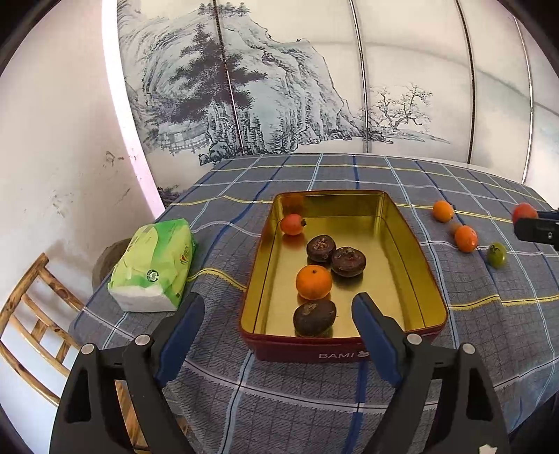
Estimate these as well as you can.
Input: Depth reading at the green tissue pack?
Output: 228 mm
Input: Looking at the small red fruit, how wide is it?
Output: 36 mm
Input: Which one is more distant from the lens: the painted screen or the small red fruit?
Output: the painted screen
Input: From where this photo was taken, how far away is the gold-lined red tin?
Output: 196 mm
